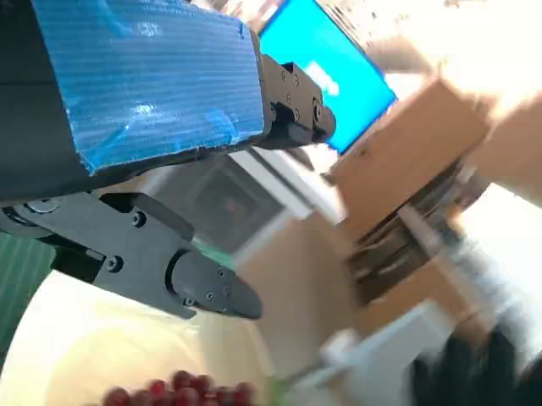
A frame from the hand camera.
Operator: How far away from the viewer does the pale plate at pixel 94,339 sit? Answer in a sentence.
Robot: The depth of the pale plate at pixel 94,339 is 28.6 cm.
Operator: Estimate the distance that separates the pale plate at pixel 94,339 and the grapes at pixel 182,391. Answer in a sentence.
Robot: The grapes at pixel 182,391 lies at a distance from the pale plate at pixel 94,339 of about 9.6 cm.
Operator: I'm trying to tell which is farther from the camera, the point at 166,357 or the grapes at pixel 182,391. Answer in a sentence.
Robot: Looking at the point at 166,357 and the grapes at pixel 182,391, the one further back is the point at 166,357.
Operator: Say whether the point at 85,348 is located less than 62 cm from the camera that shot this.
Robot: Yes.
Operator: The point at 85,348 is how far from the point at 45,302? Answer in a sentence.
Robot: The segment joining the point at 45,302 and the point at 85,348 has a length of 6.5 cm.
